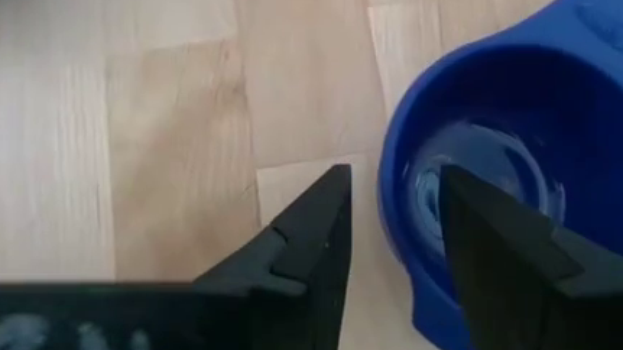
(1) For alignment with the dark blue cup at [557, 159], would you move the gripper left or right? Tell me briefly.
Solution: The dark blue cup at [557, 159] is positioned to the gripper's right.
(2) if the hand moves 60 mm straight ahead, does it still fall short of the dark blue cup at [557, 159]
Solution: No
